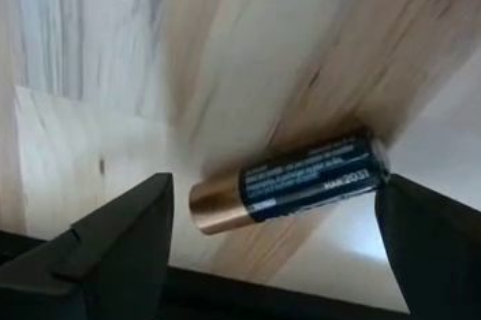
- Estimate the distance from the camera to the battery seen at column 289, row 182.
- about 10.3 cm
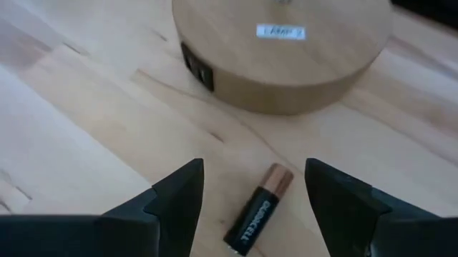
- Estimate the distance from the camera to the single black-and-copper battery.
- about 11.3 cm
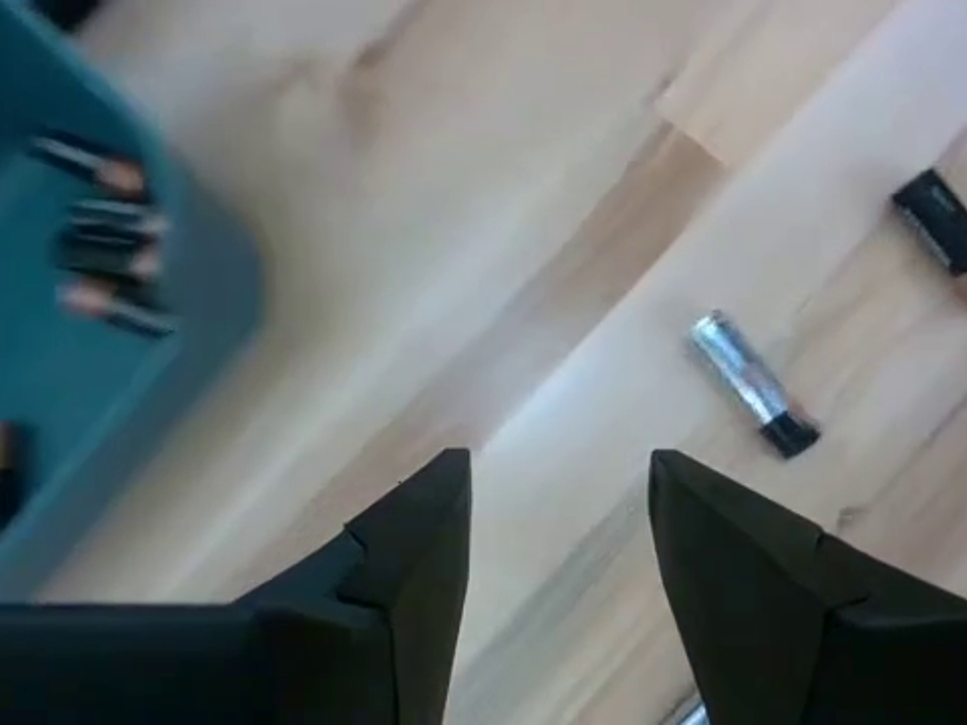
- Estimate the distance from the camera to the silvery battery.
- about 20.3 cm
